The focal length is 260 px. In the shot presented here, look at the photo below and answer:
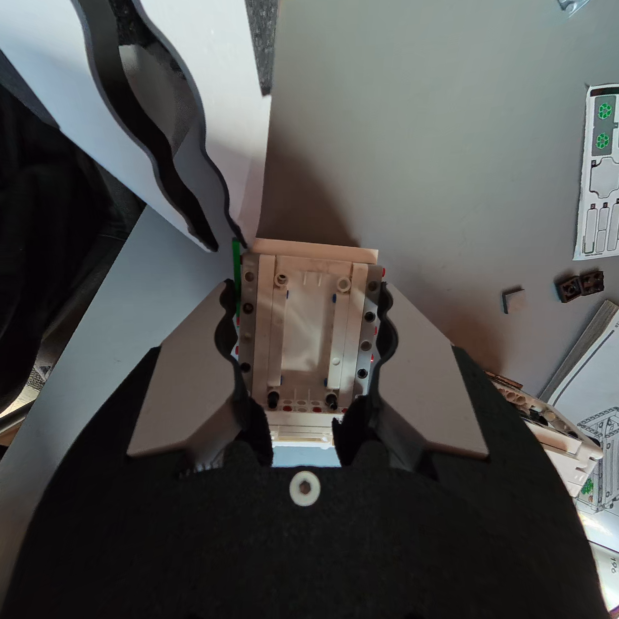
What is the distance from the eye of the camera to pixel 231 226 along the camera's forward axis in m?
0.12

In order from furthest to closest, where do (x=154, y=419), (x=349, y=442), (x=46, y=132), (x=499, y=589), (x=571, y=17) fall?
(x=46, y=132)
(x=571, y=17)
(x=349, y=442)
(x=154, y=419)
(x=499, y=589)

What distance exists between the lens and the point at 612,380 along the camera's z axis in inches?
8.59

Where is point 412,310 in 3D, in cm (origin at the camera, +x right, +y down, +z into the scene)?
(4.3, 0.0, 10.7)

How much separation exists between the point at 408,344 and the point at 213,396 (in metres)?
0.06

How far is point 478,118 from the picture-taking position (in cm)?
17.8

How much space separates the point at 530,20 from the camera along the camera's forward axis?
16.9cm

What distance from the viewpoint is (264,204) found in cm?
17.7

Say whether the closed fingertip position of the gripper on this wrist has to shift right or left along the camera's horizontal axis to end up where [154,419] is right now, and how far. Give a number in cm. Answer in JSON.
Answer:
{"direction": "left", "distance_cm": 3.8}

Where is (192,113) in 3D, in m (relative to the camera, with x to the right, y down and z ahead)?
(-0.074, -0.123, 0.163)

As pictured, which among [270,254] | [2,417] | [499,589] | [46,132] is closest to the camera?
[499,589]

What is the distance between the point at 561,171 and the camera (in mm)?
189

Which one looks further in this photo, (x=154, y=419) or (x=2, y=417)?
(x=2, y=417)

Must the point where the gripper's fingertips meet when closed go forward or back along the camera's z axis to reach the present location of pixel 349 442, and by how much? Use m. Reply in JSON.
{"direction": "back", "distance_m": 0.062}

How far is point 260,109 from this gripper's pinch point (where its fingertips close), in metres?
0.09

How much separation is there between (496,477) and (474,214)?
18.9cm

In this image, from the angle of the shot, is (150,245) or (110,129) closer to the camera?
(110,129)

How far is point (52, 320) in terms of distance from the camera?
11.76 inches

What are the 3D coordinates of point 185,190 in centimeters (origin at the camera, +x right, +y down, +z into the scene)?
(-5.2, -5.0, 10.9)

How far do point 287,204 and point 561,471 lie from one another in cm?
22.0

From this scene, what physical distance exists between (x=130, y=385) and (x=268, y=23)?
10.5 centimetres

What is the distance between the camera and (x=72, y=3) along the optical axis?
62mm

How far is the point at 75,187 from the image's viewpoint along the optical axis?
0.817 ft

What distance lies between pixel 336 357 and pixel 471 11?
0.768ft

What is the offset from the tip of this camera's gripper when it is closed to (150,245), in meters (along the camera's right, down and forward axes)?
(-0.107, -0.028, 0.024)

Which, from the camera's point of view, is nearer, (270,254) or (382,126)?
(270,254)

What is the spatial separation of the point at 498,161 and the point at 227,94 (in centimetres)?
19.5
